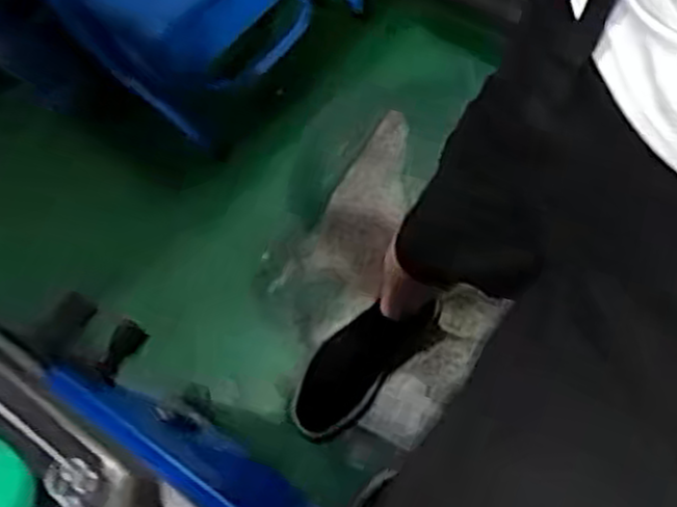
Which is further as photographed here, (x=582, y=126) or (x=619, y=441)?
(x=582, y=126)

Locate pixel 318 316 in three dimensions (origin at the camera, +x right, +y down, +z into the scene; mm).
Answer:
(-23, 98, 1402)

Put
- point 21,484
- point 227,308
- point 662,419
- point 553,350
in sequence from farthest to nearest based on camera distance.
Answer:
point 227,308, point 553,350, point 662,419, point 21,484

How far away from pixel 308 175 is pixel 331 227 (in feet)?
0.370

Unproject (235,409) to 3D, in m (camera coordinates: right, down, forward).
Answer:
(-0.138, 0.223, 1.304)

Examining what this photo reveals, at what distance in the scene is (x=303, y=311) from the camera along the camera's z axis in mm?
1407

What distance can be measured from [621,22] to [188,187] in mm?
1087

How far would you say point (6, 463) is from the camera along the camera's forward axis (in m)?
0.321

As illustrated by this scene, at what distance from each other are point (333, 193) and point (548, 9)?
0.897 m

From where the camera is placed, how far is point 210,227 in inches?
57.08

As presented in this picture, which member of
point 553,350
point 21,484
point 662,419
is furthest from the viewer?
point 553,350

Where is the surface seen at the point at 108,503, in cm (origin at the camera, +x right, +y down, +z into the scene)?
(-8.0, 9.0, 34.4)

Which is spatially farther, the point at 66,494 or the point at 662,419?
the point at 662,419

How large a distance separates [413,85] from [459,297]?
1.373ft

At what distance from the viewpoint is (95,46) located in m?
1.449

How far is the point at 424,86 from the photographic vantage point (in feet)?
4.849

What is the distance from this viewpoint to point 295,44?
61.45 inches

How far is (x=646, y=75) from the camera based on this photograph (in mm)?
455

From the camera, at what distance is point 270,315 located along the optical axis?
1.407 metres

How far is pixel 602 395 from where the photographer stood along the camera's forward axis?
451mm

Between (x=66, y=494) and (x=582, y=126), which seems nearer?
(x=66, y=494)

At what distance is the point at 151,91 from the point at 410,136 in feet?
1.444

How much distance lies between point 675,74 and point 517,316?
7.61 inches
